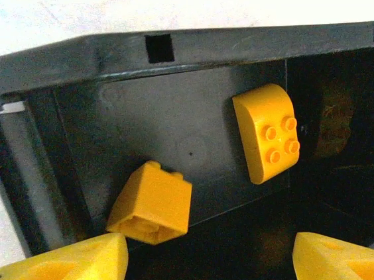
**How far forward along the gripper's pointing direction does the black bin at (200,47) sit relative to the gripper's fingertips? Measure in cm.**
1.0 cm forward.

